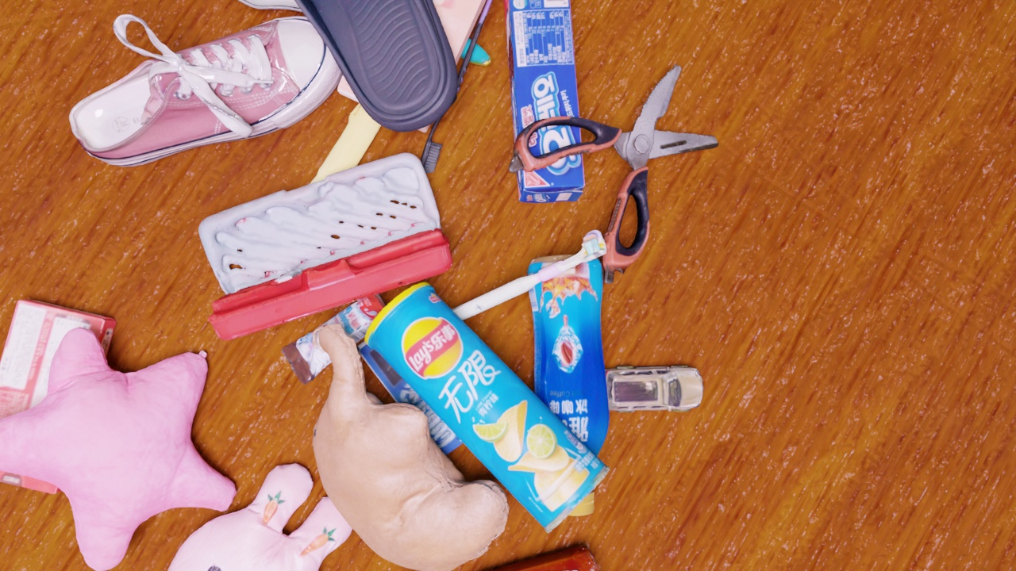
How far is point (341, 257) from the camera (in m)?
0.555
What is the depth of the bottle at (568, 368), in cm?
62.5
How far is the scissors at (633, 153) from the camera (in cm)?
62.3
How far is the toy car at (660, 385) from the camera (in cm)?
64.4
